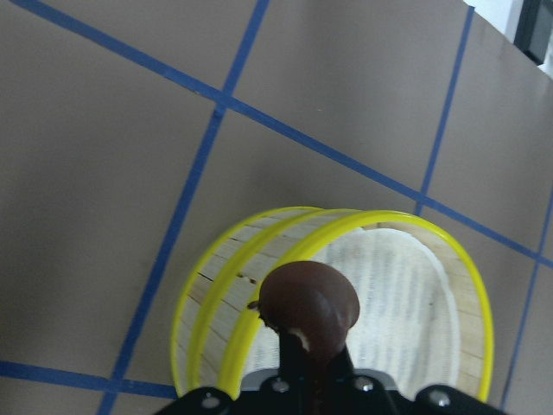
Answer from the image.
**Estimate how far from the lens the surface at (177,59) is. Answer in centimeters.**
31.5 centimeters

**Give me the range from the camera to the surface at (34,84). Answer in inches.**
10.7 inches

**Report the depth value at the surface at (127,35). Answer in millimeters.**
298 millimeters

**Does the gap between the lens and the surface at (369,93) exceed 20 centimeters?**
yes

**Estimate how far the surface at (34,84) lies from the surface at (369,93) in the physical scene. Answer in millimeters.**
290 millimeters

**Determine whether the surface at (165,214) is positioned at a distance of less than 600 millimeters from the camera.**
yes

